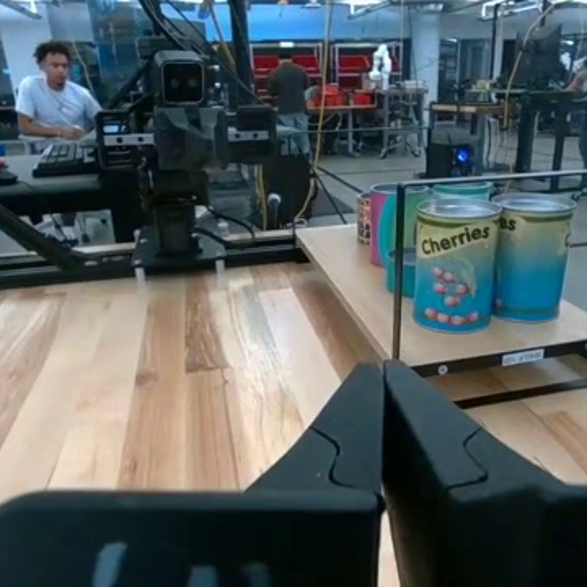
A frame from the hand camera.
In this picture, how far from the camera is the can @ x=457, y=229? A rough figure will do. It's 16 in away.
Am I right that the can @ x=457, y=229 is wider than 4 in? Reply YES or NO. NO
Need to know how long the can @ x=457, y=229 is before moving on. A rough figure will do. Probably 4 in.
